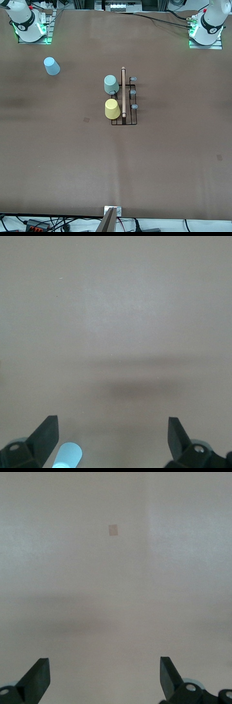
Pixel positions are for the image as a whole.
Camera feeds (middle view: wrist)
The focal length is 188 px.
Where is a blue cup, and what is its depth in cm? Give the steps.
Pixel: (68, 454)
Edges: (56, 455), (82, 455)
Size in pixels = 82 - 56 = 26 px
Actual size ≈ 8.2 cm
Depth = focal length × actual size / size in pixels = 188 × 8.2 / 26 = 59.3 cm
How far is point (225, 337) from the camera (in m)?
0.543
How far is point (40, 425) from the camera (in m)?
0.131
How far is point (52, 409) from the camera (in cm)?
58.3
